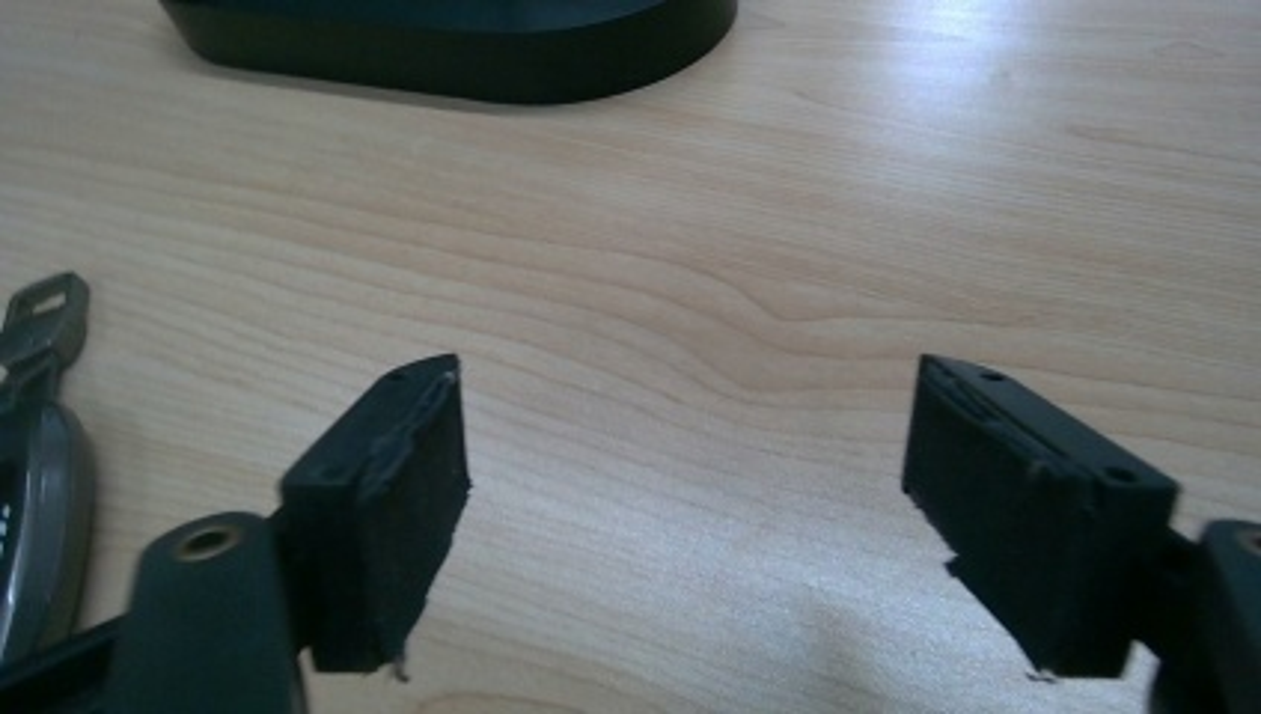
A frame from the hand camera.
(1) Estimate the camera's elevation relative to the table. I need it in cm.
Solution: 14.3
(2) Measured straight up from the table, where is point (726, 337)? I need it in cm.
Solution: 0.0
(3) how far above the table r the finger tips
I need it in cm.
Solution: 4.8
